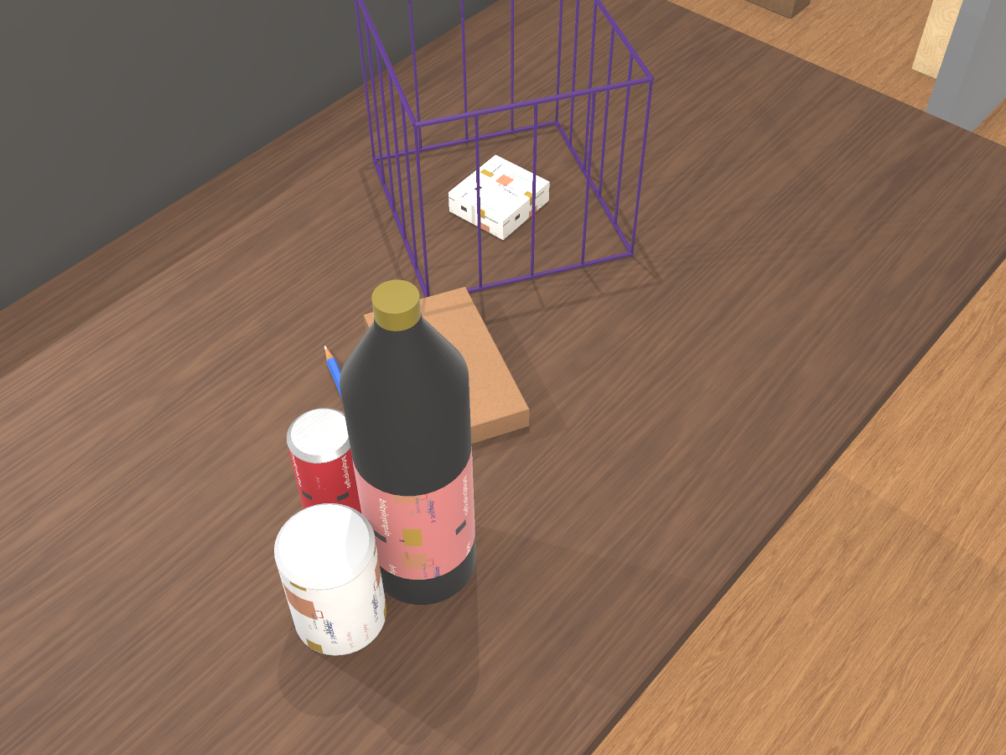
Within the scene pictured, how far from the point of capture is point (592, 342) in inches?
43.34

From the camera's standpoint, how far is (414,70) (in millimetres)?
1210

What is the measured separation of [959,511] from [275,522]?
152.9 cm

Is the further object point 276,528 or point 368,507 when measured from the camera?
point 276,528

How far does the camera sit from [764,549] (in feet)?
6.652

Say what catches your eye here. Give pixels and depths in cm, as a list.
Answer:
- can (331,578): 80.5 cm
- bottle (412,448): 75.4 cm

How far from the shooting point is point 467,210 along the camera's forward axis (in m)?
1.205

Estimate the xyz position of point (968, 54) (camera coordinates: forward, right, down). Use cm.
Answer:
(243.5, 100.8, -69.8)

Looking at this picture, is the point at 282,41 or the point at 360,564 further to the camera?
the point at 282,41

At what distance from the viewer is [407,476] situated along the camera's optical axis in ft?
2.552

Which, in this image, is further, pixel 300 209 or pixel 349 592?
pixel 300 209

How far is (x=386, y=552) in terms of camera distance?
865 millimetres

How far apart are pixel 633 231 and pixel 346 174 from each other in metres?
0.340

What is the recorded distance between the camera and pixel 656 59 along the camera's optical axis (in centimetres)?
141.2

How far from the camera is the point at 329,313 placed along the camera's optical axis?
1128 millimetres

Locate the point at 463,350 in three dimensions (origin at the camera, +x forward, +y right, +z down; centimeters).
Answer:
(106.0, -3.8, -2.6)

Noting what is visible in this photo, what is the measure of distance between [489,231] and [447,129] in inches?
7.36

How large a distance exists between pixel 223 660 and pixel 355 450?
8.98 inches
